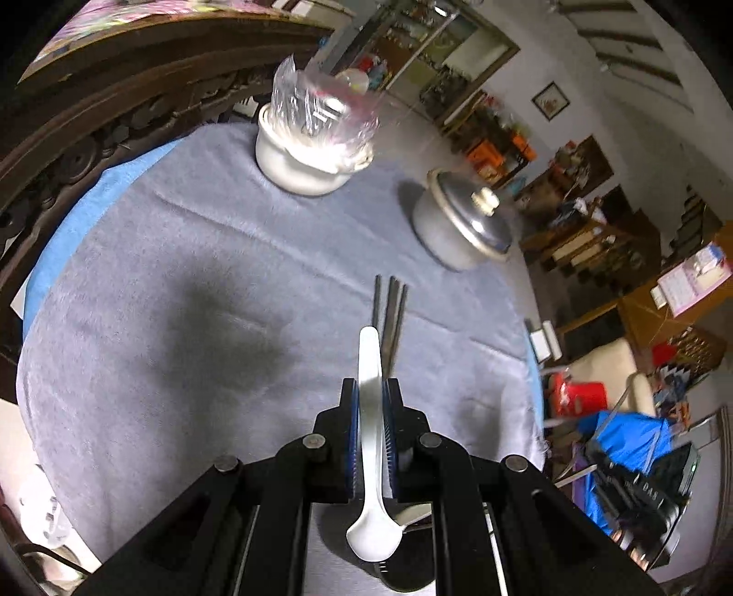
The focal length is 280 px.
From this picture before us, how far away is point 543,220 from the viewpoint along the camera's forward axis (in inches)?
143.37

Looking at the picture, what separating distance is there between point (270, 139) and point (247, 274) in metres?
0.174

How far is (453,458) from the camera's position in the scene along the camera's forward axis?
0.070 metres

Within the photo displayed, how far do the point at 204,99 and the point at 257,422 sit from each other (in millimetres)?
496

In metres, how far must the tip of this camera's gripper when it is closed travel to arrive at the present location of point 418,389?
0.232

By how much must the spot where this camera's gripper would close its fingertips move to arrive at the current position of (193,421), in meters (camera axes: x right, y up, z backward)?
(-0.146, -0.055, -0.063)

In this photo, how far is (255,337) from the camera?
0.849 ft

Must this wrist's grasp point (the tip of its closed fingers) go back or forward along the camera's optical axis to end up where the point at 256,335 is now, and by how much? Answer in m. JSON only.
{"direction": "forward", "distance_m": 0.129}

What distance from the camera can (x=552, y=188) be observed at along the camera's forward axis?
357.6 cm

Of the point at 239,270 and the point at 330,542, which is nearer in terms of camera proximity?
the point at 330,542

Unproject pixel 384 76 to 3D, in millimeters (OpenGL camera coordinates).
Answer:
(247, 3242, -2806)

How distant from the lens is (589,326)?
2051mm

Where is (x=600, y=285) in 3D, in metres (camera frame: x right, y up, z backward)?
(2.955, 0.370, -2.624)

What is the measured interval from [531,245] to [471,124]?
1.994 m

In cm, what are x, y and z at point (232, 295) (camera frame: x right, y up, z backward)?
(-13.5, 2.0, -26.2)

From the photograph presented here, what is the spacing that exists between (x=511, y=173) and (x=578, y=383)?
317.5 centimetres

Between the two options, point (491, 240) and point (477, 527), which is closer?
point (477, 527)

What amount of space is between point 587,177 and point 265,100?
5.335m

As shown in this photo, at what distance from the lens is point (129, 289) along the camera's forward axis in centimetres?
19.7

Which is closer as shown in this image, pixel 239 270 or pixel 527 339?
pixel 239 270

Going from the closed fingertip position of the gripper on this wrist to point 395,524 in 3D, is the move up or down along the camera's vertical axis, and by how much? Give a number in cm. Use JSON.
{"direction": "down", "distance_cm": 7.3}

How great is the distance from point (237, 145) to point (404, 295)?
35.2cm

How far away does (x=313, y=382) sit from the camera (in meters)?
0.273

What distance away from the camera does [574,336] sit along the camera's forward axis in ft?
6.831

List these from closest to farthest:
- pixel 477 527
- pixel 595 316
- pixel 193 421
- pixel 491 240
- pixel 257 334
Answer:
1. pixel 477 527
2. pixel 193 421
3. pixel 257 334
4. pixel 491 240
5. pixel 595 316

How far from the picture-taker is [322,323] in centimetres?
30.8

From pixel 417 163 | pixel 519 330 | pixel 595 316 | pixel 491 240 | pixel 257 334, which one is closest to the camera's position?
pixel 257 334
